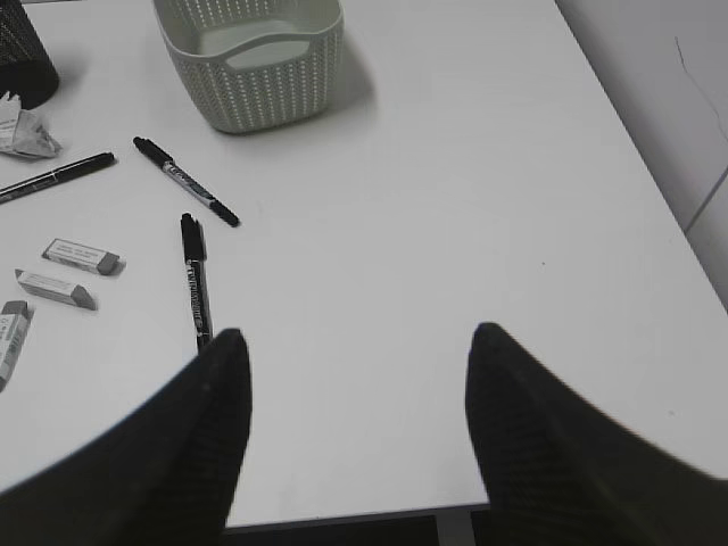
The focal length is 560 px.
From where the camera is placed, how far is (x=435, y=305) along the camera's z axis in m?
0.40

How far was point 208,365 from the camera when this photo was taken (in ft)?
0.33

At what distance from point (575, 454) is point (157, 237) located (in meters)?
0.42

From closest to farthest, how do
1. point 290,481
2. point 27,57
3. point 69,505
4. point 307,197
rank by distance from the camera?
point 69,505
point 290,481
point 307,197
point 27,57

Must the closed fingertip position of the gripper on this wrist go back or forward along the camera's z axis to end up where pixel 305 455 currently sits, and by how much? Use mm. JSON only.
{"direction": "forward", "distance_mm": 217}

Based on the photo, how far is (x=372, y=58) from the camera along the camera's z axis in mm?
577

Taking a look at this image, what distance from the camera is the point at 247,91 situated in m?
0.47

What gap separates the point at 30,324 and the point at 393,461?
271 mm

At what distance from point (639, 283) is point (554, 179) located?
11.3cm

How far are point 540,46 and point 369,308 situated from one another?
0.36 metres

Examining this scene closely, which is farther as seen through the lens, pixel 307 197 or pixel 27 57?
pixel 27 57

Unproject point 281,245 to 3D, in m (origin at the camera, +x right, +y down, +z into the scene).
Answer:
(-0.066, -0.005, 0.435)

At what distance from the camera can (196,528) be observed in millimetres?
86

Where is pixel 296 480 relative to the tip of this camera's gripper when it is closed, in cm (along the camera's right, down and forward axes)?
(-4.0, 10.9, 20.9)

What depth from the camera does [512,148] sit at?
1.623 ft

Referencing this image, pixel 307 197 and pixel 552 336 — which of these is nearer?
pixel 552 336

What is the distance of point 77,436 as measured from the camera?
0.35 meters

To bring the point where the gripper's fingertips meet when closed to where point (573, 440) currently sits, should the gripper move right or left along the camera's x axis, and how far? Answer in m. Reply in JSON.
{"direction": "right", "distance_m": 0.029}

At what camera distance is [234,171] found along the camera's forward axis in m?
0.48

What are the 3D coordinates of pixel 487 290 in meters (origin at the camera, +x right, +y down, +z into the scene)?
(0.088, 0.028, 0.406)

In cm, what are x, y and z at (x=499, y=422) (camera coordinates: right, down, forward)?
(2.4, 3.0, 9.9)

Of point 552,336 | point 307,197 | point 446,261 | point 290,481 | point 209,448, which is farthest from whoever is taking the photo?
point 307,197

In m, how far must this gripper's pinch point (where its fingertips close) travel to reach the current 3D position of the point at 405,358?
0.26

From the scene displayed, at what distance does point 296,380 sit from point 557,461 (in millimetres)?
307

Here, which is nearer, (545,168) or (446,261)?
(446,261)

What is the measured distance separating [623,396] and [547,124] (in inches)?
10.20

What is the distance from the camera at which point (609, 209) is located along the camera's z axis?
1.473ft
